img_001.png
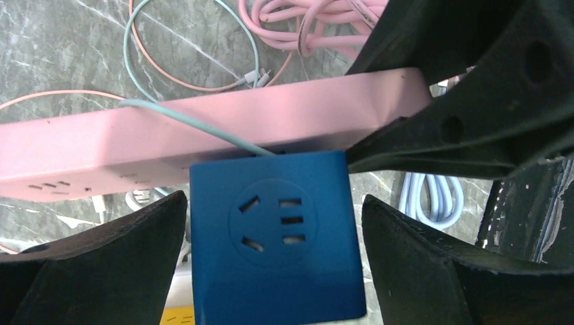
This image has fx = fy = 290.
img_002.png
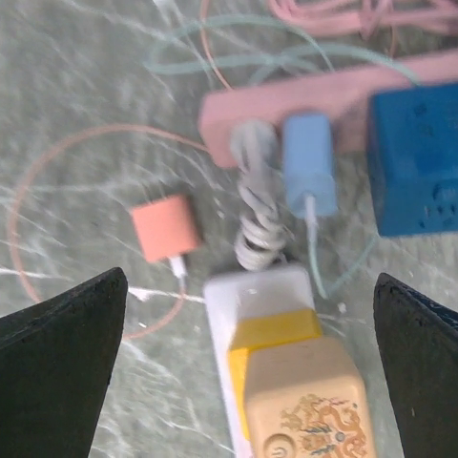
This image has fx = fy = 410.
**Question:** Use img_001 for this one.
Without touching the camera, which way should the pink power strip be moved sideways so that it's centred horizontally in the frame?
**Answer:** right

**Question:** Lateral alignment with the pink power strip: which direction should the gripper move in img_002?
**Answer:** right

